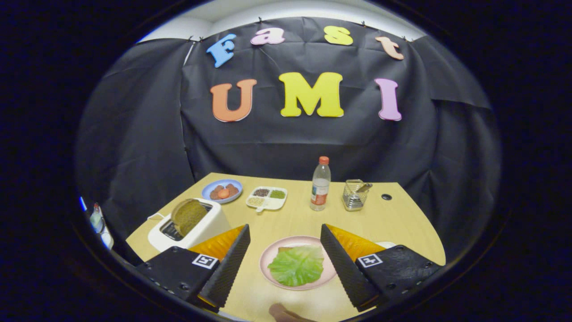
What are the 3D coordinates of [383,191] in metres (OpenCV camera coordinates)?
(0.463, 0.155, 0.596)

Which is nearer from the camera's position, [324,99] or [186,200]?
[186,200]

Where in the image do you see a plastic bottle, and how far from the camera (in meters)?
[321, 184], 0.469 meters

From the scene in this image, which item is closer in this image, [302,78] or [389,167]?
[302,78]

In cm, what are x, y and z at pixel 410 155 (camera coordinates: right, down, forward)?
(85.3, -7.0, 74.4)

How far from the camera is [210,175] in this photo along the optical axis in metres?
0.787

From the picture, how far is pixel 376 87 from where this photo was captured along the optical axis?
624 millimetres

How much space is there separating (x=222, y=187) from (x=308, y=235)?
46.8cm

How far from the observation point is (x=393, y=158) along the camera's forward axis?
0.780 metres

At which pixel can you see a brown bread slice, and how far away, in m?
(188, 216), 0.225 m

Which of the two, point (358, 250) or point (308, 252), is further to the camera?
point (308, 252)

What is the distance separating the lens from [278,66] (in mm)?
662

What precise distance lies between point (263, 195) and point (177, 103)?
97.8 centimetres

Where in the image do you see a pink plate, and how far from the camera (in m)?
(269,254), 0.303 m

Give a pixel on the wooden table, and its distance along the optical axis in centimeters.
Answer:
[393,219], 39.9 centimeters

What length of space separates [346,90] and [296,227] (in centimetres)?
82.6

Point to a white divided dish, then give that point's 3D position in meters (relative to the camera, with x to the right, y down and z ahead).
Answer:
(267, 197), at (-0.093, 0.157, 0.574)

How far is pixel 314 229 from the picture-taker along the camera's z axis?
0.421 metres

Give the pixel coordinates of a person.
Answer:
(283,312)

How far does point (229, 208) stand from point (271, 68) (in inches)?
34.85

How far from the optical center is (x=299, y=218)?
47.7 centimetres

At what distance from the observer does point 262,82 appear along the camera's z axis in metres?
0.713

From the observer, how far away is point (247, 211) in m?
0.505
